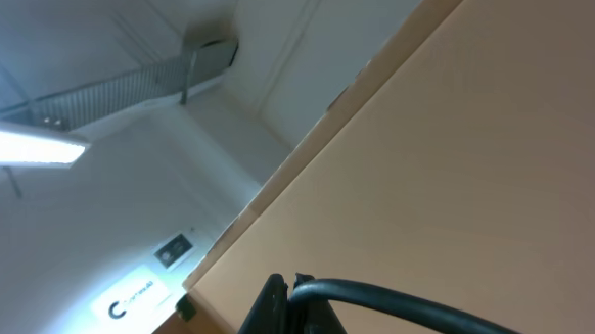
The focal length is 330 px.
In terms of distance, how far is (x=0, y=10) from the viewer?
1.706 metres

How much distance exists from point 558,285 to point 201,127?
2.347 meters

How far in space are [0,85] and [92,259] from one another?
1106mm

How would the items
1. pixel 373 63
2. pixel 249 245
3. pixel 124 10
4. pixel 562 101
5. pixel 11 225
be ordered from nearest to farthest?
pixel 562 101 → pixel 373 63 → pixel 249 245 → pixel 11 225 → pixel 124 10

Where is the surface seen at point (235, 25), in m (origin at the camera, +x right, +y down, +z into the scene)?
(-0.437, -1.006, 2.336)

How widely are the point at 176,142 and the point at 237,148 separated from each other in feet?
1.774

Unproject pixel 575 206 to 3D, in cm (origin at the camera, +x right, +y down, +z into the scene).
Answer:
(30.4, 4.4, 36.2)

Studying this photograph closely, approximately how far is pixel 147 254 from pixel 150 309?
354 millimetres

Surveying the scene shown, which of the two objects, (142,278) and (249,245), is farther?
(142,278)

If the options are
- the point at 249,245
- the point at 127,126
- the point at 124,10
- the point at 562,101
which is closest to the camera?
the point at 562,101

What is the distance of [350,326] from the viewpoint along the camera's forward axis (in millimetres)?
668

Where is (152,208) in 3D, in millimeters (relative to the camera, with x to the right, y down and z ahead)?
(-1042, 302, 2370)

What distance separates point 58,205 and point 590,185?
255.3cm

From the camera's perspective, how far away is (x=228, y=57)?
8.065 feet

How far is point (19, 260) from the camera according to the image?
6.153ft

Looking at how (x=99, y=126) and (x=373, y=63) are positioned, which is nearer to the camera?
(x=373, y=63)

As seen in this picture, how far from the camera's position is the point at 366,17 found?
5.946ft

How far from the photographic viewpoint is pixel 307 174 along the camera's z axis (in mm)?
557

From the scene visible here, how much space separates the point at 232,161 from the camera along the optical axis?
2435mm

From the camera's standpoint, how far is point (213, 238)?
247.6 cm

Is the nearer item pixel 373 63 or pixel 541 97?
pixel 541 97

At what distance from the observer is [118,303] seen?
2.008m

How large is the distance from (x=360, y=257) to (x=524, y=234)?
0.819 feet
